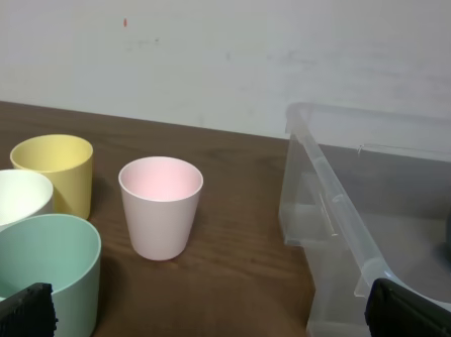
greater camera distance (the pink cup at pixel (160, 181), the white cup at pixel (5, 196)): the pink cup
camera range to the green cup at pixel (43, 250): 25 cm
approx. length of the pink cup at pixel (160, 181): 10 cm
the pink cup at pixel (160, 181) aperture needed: 7 cm
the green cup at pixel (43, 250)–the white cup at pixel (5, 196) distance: 8 cm
